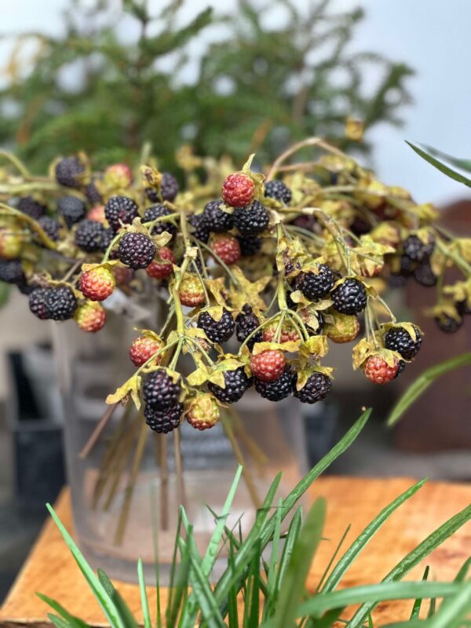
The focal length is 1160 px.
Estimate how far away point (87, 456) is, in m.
0.80
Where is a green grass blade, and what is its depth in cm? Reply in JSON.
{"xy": [374, 596], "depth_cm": 49.7}
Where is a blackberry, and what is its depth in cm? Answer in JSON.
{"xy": [231, 385], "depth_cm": 58.0}
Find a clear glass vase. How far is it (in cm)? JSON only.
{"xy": [151, 460], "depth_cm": 79.7}
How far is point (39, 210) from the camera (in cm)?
74.6
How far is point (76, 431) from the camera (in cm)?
79.9
